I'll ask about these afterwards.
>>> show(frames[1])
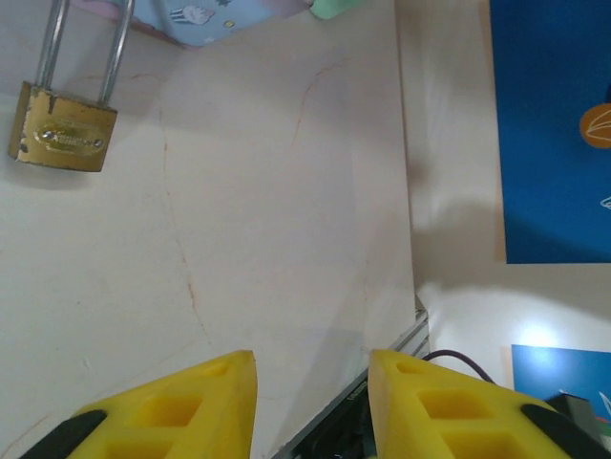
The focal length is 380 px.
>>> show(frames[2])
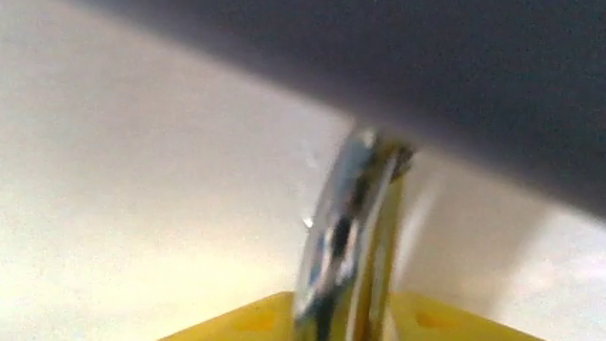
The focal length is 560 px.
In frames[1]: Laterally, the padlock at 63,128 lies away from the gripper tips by 9cm left.
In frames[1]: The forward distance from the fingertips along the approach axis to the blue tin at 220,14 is 13cm.
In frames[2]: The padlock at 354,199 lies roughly 2cm from the fingertips.
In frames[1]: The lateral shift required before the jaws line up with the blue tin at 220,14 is 4cm left.
